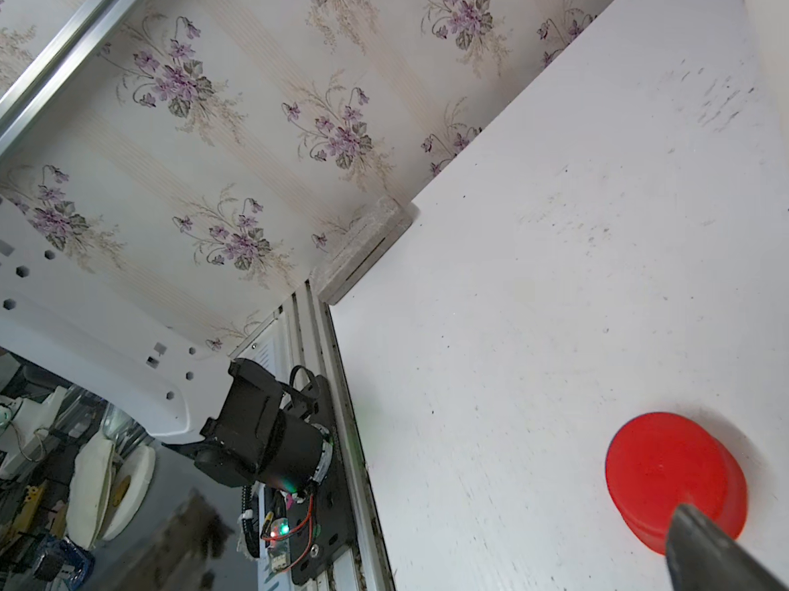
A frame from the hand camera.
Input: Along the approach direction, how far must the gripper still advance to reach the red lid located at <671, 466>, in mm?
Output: Approximately 118 mm.
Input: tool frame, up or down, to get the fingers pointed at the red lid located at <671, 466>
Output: It's down.
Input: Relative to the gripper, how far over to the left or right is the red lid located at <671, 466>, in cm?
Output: I'd say 13.1 cm right.
